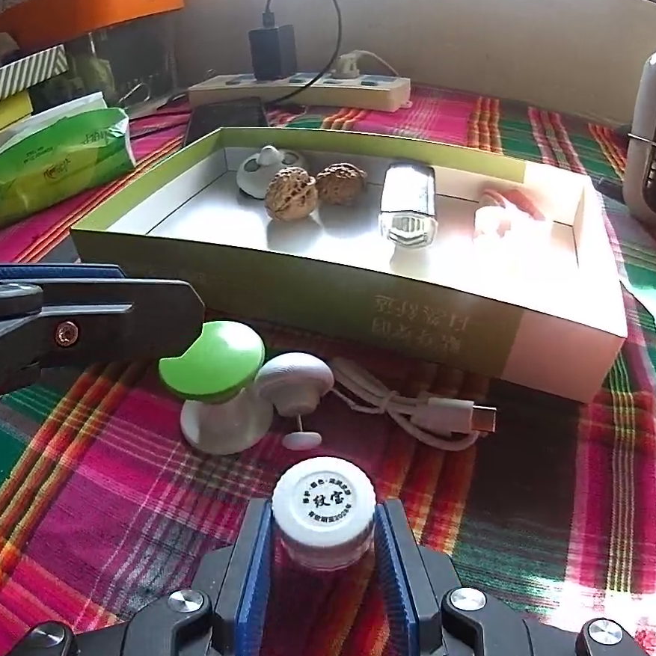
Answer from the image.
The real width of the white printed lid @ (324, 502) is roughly 1 inch.
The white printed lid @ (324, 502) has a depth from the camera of 4 inches.
